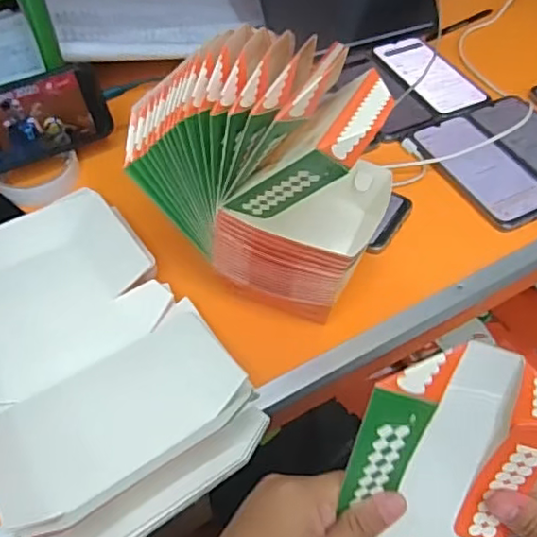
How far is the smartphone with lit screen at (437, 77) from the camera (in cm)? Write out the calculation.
Opposite edges: (389, 43), (467, 110)
Actual size ≈ 13.1 cm
Size in the image = √((467 - 389)² + (110 - 43)²) = 103 px
Focal length ≈ 610 px
Distance = focal length · actual size / size in the image = 610 · 13.1 / 103 = 77.6 cm
